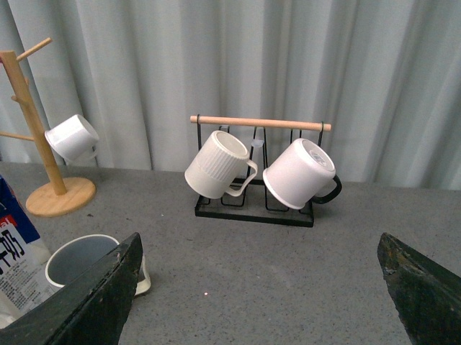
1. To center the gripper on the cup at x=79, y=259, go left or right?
left
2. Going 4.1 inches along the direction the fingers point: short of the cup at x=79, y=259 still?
yes
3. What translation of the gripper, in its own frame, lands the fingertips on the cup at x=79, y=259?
left by 8.1 inches / down by 8.4 inches / forward by 7.5 inches
